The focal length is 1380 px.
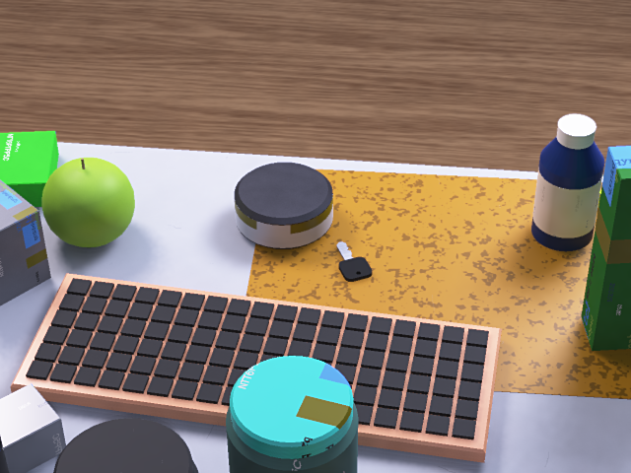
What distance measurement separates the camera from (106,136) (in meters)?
2.632

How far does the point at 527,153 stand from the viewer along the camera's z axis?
101.61 inches

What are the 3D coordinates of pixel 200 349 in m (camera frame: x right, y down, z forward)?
(-0.088, 0.087, 1.063)

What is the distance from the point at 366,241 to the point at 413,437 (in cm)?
23.5

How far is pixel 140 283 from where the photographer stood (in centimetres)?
112.6

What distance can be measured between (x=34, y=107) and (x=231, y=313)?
5.613 ft

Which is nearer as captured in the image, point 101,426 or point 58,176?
point 101,426

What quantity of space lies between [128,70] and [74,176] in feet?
5.563

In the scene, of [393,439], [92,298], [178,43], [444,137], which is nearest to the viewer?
[393,439]

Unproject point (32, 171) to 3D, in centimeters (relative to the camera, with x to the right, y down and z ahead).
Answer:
(-25.0, -5.7, 121.9)

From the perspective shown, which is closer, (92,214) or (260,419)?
(260,419)

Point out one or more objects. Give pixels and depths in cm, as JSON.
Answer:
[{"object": "bottle", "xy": [568, 186], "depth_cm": 112.8}, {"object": "jar", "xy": [292, 419], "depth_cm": 85.7}]

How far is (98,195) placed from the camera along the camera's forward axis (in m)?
1.137

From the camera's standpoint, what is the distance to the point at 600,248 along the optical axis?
103.7 centimetres

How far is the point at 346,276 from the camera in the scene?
114.6 cm

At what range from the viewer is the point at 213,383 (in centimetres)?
103.9

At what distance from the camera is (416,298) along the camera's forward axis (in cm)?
113.0

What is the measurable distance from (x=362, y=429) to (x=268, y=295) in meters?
0.175
